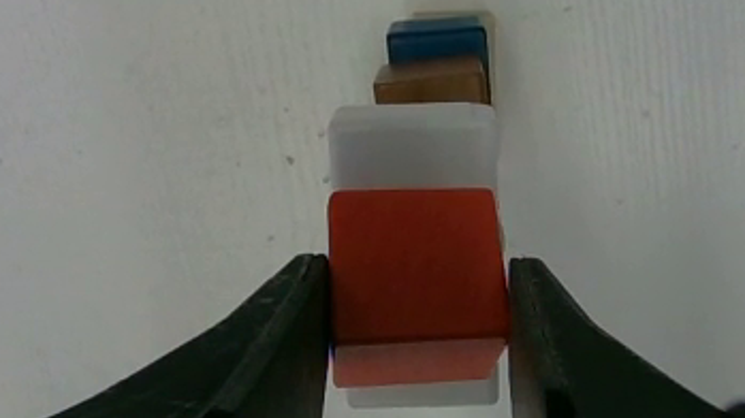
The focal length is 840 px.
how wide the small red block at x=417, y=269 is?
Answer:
0.029 m.
